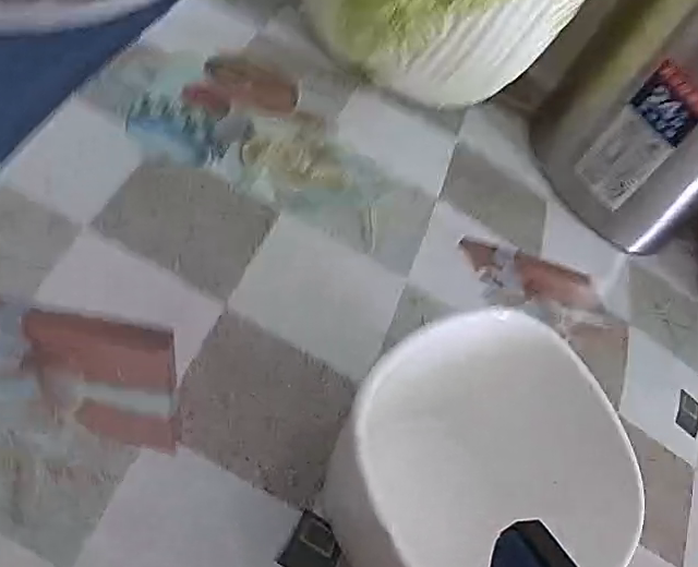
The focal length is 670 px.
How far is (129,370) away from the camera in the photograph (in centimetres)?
23.4

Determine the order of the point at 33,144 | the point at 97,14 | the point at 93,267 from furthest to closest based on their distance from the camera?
the point at 97,14 → the point at 33,144 → the point at 93,267

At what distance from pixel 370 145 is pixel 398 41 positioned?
0.06 m

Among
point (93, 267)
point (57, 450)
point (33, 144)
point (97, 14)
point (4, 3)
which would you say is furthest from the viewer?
point (97, 14)

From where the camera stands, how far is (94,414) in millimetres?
220

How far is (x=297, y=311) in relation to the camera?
0.28 m

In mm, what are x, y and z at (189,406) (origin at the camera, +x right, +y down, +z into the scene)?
(-58, 45, 236)

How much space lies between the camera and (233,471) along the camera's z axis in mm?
230

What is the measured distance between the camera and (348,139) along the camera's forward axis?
1.148 feet

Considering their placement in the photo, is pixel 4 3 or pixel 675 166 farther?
pixel 675 166

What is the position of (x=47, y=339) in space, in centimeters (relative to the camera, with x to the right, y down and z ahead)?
(-11.0, 2.0, 22.7)

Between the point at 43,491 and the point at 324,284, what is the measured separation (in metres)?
0.15

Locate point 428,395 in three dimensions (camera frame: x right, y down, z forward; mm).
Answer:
(31, 43, 258)

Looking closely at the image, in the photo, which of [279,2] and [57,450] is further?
[279,2]

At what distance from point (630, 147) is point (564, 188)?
55mm

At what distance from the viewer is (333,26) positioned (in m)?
0.34

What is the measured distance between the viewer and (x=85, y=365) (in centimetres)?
22.8

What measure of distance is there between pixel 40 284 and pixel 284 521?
129 millimetres

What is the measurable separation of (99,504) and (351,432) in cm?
9.0

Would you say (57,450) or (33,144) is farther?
(33,144)

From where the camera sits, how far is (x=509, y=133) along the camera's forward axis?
42.1 centimetres

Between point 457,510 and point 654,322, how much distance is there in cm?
19.9

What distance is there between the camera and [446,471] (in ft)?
0.86
